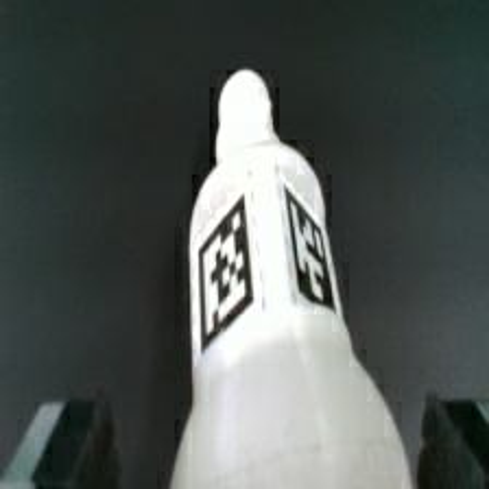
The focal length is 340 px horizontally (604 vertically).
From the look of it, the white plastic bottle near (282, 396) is 7.0cm from the camera.
